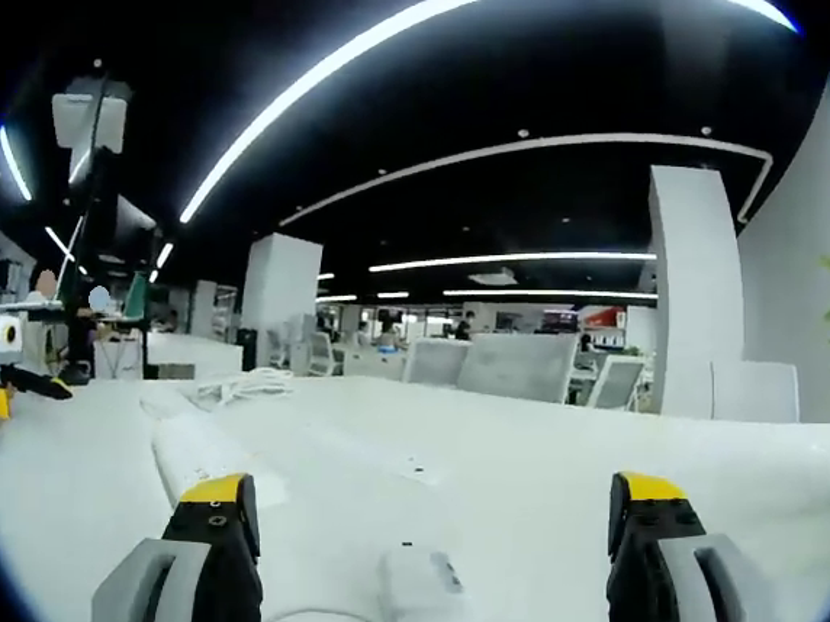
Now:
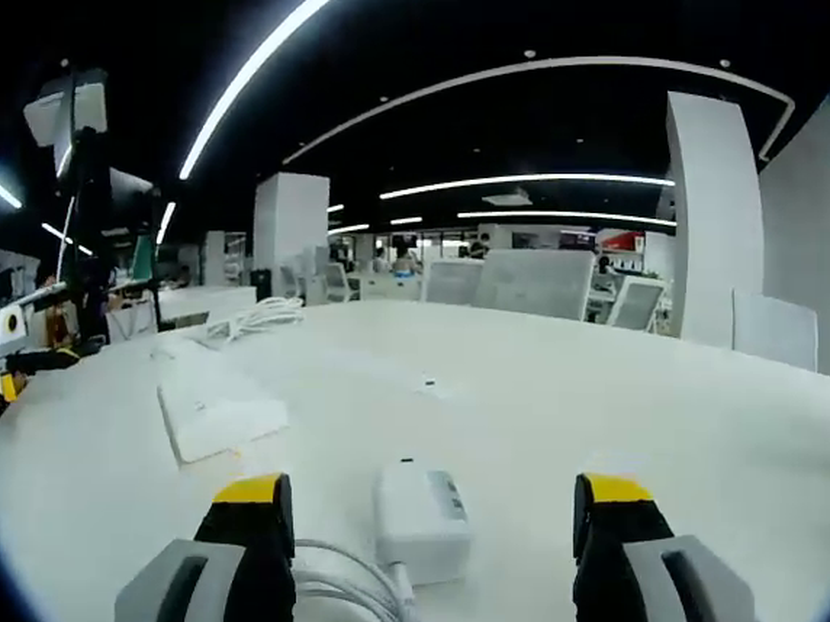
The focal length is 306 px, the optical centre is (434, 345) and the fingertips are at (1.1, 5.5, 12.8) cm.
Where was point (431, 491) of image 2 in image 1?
[433, 571]
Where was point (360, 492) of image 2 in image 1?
[361, 567]
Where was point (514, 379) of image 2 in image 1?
[497, 466]
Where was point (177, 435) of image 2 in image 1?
[174, 495]
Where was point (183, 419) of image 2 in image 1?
[177, 480]
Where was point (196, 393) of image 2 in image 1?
[189, 454]
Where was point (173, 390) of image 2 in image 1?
[164, 447]
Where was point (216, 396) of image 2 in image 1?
[210, 461]
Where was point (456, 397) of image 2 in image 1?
[444, 485]
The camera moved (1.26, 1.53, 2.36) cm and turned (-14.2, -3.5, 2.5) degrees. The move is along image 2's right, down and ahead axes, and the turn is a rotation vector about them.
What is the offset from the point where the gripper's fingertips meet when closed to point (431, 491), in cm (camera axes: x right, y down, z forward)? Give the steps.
Same point in image 1: (433, 571)
Lens distortion: significant, but it mostly cancels in the depth
Without the rotation = (433, 571) rotated by (14.2, 3.5, -2.5) degrees = (458, 470)
Parallax in x = 458 − 431 = 27 px
Pixels from centre = 458 − 434 = 24 px
Depth = (focal length × move right − pixels from centre × move ahead) / parallax = (306 × 1.26 − 24 × 2.36) / 27 = (385.56 − 56.64) / 27 = 328.92 / 27 = 12.2 cm
Right of the camera ≈ -0.1 cm
Down from the camera ≈ 6.3 cm
From the fingertips = (right, down, depth) − fingertips = (-0.1, 6.3, 12.2) − (1.1, 5.5, 12.8) = (-1.2, 0.8, -0.6) cm
Would the fingertips close on that exact spot? yes
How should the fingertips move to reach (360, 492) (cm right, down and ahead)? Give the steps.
Same point in image 1: (361, 567)
Lens distortion: too large to triangulate
Depth by eye ≈ 16.1 cm
Right of the camera ≈ -4.3 cm
Down from the camera ≈ 8.6 cm
From the fingertips = (right, down, depth) − fingertips = (-4.3, 8.6, 16.1) − (1.1, 5.5, 12.8) = (-5.4, 3.1, 3.3) cm
Would the fingertips close on that exact spot? no
